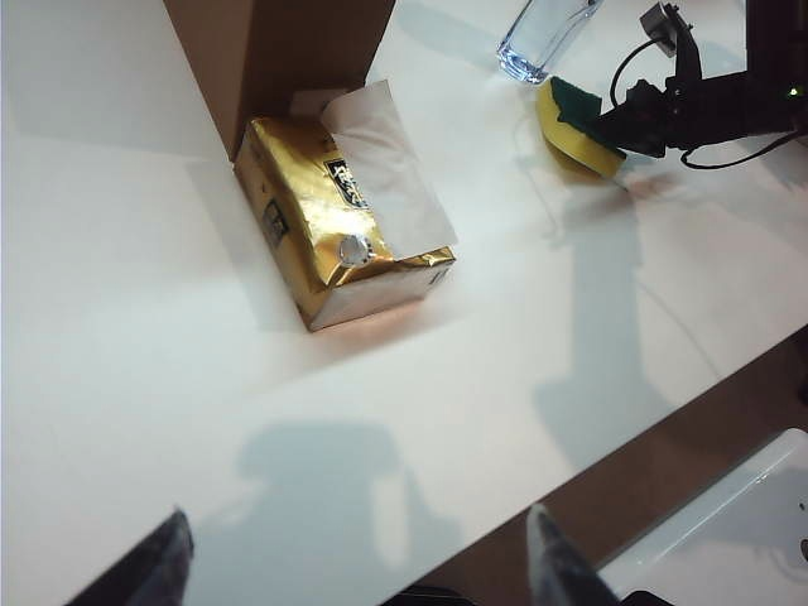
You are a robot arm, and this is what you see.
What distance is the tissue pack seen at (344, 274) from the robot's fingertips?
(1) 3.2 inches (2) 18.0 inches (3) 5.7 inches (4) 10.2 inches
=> 4
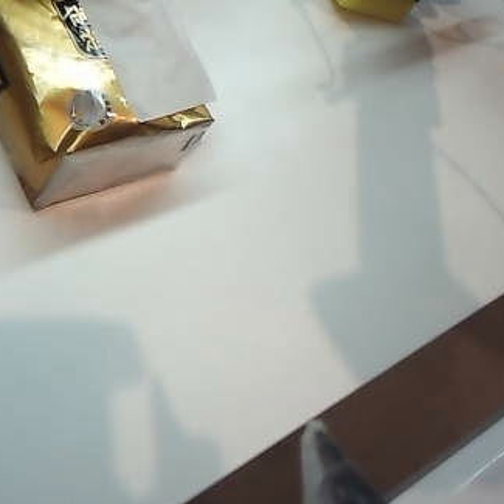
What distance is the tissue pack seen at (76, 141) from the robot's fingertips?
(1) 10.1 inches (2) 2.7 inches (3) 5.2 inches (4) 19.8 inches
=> 1
